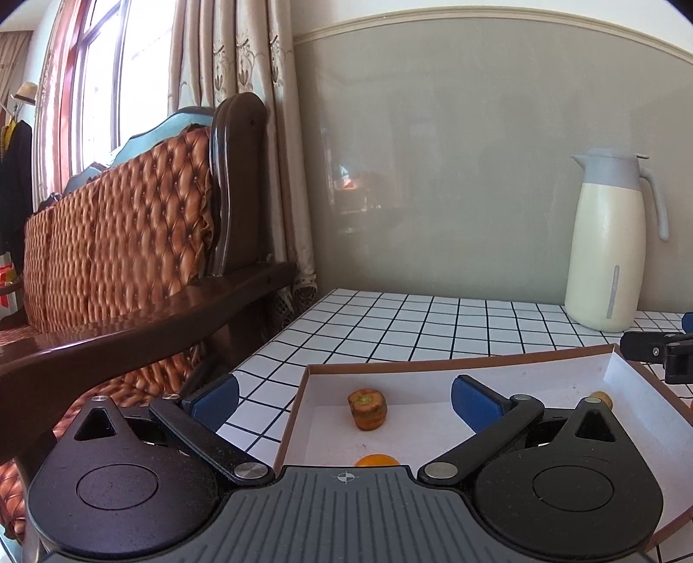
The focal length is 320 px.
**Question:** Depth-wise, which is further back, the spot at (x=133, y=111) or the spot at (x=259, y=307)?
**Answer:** the spot at (x=133, y=111)

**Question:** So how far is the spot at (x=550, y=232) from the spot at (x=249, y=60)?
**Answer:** about 69.1 cm

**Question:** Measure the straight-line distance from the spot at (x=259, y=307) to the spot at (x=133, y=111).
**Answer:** about 110.0 cm

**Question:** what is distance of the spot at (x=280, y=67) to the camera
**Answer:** about 52.0 cm

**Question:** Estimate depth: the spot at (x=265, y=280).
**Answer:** about 53.4 cm

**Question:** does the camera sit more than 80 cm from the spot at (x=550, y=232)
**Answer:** no

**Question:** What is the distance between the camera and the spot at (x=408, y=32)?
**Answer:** about 46.5 cm

